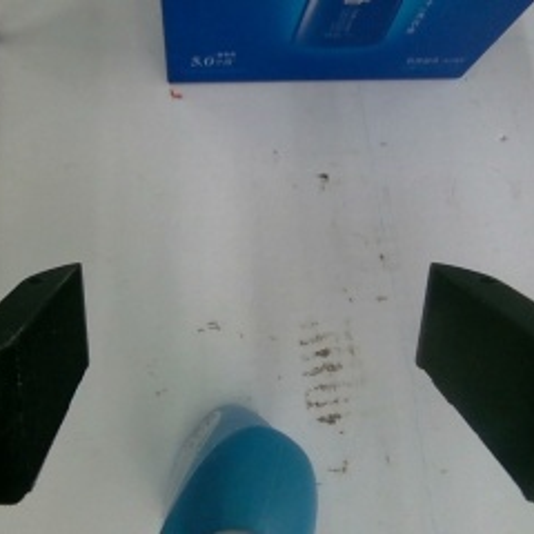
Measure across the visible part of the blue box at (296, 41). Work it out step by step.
Physical size ≈ 24.1 cm
Edge pixels: (165, 41), (492, 41)
Size in the image = 492 - 165 = 327 px
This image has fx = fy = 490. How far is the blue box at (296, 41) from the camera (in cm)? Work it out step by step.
Depth = focal length × physical size / size in the image = 490 × 24.1 / 327 = 36.1 cm
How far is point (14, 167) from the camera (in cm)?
37.0
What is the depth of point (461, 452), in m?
0.33
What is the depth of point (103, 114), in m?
0.38
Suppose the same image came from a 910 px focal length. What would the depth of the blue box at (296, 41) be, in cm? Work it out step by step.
Depth = focal length × physical size / size in the image = 910 × 24.1 / 327 = 67.1 cm
